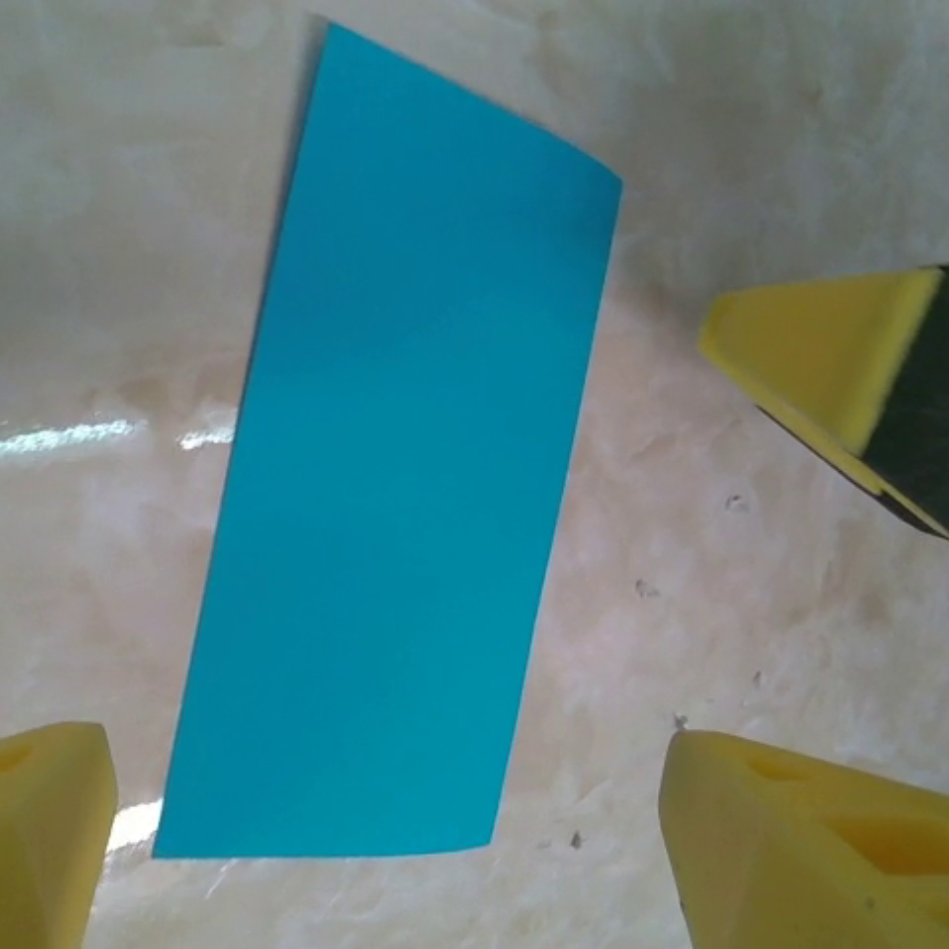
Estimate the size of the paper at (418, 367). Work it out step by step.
True size: about 19.9 cm
Endpoints: (320, 857), (473, 94)
Apparent size = sqrt((473 - 320)^2 + (857 - 94)^2) = 778 px
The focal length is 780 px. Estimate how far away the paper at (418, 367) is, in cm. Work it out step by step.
Distance = focal length * true size / apparent size = 780 * 19.9 / 778 = 20.0 cm
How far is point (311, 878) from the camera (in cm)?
19.5
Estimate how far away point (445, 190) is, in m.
0.198
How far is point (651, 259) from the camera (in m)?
0.242
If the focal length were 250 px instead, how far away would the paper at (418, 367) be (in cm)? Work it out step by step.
Distance = focal length * true size / apparent size = 250 * 19.9 / 778 = 6.4 cm
